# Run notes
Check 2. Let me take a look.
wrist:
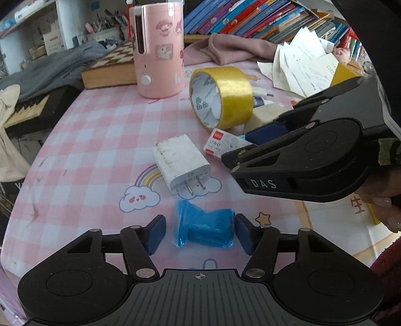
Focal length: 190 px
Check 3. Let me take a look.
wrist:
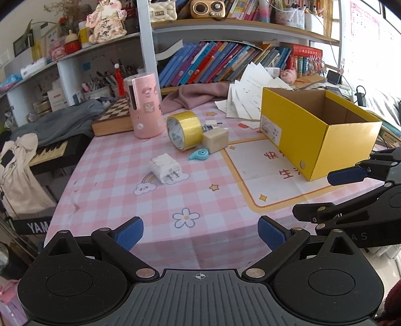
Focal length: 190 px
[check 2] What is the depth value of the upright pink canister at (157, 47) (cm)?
Approximately 22.0 centimeters
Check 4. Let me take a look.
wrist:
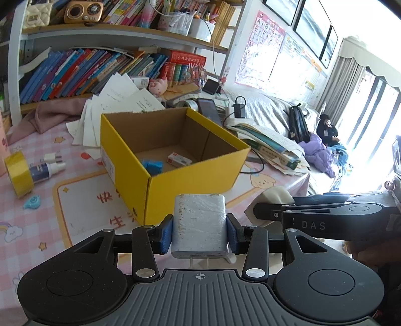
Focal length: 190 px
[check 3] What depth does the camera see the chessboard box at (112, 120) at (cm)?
Approximately 48.5 centimeters
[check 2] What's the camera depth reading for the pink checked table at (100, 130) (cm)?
Approximately 24.2 centimeters
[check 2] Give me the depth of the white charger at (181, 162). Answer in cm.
Approximately 17.5 centimeters
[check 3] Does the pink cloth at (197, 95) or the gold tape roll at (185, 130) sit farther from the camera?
The pink cloth
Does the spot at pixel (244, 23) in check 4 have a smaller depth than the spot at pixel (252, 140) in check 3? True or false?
False
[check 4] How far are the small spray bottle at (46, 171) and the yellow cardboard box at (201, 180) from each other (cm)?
Approximately 31.0 centimeters
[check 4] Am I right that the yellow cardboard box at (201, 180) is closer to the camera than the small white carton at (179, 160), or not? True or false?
True
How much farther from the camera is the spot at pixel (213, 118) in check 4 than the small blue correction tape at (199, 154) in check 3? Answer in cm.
30.6 centimeters
